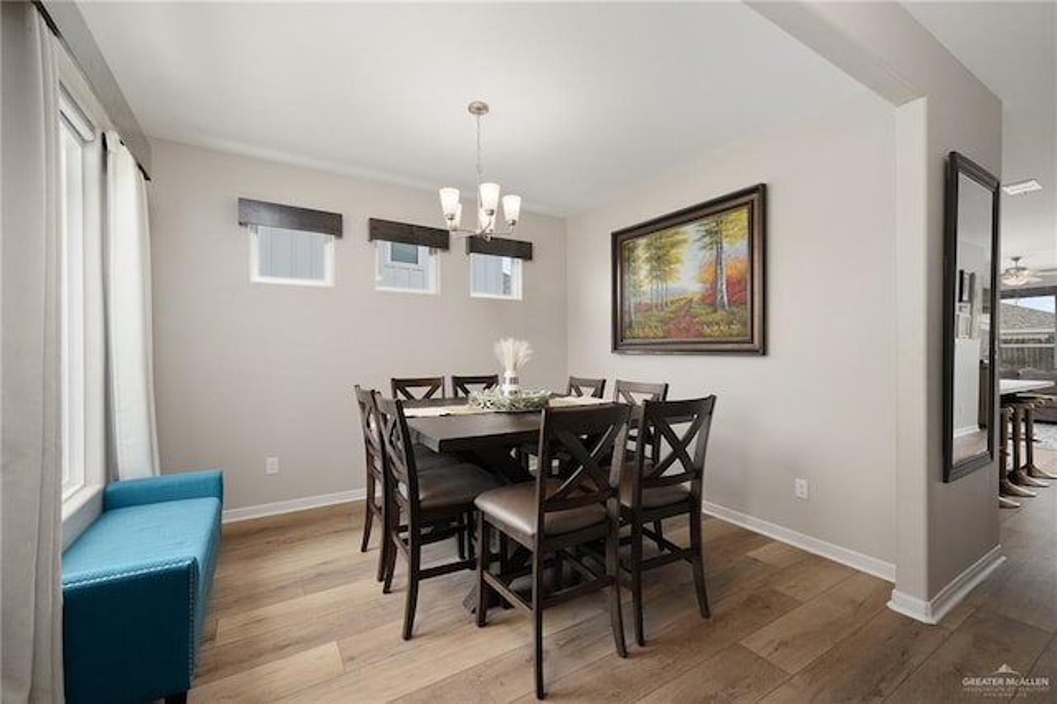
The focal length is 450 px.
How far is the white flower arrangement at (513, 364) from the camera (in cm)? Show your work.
Edge pixels: (507, 337), (518, 394)
Real span ≈ 36.9 cm
Span in the image = √((518 - 507)² + (394 - 337)²) = 58 px
Depth = focal length × real span / span in the image = 450 × 36.9 / 58 = 286.3 cm
